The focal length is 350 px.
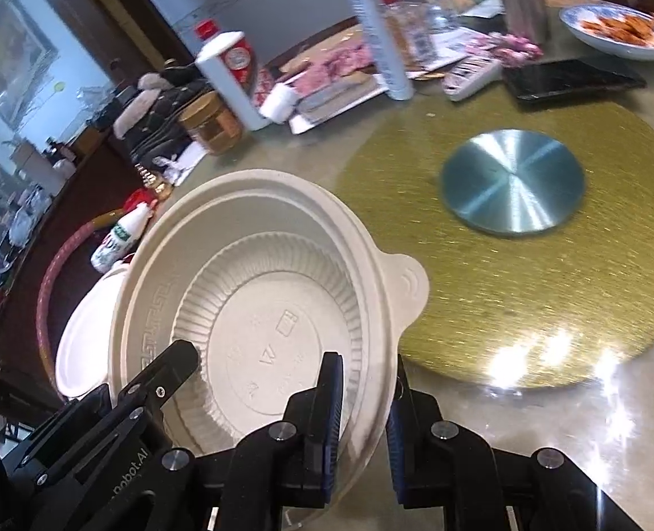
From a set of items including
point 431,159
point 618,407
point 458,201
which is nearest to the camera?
point 618,407

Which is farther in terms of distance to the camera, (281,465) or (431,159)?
(431,159)

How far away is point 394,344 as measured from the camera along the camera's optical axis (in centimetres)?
9.9

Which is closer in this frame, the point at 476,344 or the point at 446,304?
the point at 476,344

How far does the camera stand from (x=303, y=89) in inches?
18.32

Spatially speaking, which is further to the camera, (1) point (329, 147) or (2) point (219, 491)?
(1) point (329, 147)

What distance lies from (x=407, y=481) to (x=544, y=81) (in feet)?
1.251

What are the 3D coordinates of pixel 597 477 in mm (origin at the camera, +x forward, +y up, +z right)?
(133, -128, 159)

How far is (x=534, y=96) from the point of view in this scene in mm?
271

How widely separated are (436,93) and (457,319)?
27.8 centimetres

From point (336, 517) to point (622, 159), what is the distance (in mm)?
360

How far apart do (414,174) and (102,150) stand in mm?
1342

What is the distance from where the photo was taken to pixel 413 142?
0.328 metres

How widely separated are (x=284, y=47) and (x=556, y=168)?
1.727 metres

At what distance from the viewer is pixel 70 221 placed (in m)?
1.028

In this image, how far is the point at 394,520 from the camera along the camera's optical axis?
0.587ft

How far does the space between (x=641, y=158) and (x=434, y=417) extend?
295 mm

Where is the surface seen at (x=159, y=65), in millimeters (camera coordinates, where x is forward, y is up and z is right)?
(1363, 964, -835)

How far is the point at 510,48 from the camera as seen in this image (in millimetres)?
345

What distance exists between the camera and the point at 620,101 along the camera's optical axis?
0.239m

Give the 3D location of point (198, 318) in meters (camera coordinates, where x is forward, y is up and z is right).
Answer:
(0.180, -0.028, -0.070)

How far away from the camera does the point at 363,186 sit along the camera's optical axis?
0.325 m

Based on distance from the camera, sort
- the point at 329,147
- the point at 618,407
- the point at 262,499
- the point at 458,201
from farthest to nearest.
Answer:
the point at 329,147, the point at 458,201, the point at 618,407, the point at 262,499
